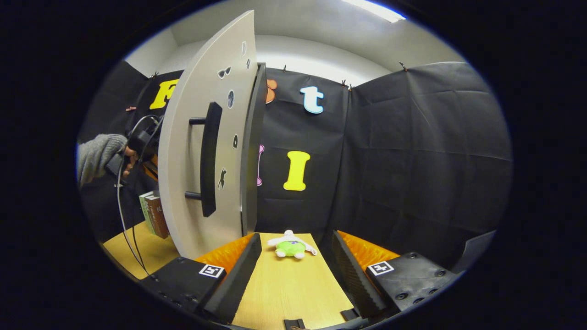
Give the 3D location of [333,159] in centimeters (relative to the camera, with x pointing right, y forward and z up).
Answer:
(28.0, 103.7, 7.6)

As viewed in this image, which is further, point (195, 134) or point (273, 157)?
point (273, 157)

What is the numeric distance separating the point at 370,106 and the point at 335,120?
291 millimetres

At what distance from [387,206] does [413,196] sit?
17.0 cm

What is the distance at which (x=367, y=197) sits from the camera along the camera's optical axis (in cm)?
82.6

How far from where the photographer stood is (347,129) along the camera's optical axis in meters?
1.015

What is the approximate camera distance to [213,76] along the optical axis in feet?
0.485

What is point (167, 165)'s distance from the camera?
9.6 centimetres

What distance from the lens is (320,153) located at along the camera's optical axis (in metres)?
1.008

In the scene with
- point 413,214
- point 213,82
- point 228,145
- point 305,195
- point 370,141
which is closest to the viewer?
point 213,82

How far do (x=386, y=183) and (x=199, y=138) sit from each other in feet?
2.820

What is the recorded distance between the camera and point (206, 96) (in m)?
0.147

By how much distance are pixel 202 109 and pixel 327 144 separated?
94.0 centimetres

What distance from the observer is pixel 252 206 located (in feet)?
1.948

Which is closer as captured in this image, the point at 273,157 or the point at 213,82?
the point at 213,82

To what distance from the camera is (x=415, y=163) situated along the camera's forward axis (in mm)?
559

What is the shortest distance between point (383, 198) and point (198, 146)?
0.873m

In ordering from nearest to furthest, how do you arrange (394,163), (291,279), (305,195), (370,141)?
(291,279), (394,163), (370,141), (305,195)

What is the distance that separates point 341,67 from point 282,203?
146.3cm

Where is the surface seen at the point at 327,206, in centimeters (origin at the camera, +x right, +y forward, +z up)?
(25.6, 108.2, -32.7)

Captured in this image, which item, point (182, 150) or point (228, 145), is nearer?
point (182, 150)

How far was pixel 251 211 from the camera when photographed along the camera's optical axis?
55.9 cm

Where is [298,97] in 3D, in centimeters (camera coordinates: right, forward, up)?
(2.7, 92.4, 56.0)
